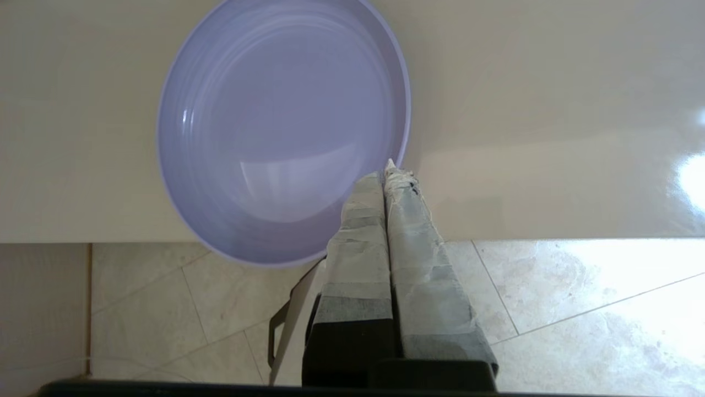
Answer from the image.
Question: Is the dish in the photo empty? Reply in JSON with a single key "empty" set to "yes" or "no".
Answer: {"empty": "yes"}

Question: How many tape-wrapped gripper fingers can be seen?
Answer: Two fingers

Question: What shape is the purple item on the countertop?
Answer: Round

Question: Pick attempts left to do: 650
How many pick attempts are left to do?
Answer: There are 650 pick attempts left to do.

Question: Distance of the tiled floor at (550, 320) from the lens (cm)?
Answer: 100.1 centimetres

Question: Find the depth of point (619, 48). (Unit: cm)
Answer: 19.7 centimetres

Question: Measured from the camera, is point (653, 246) farther than point (175, 320)?
Answer: No

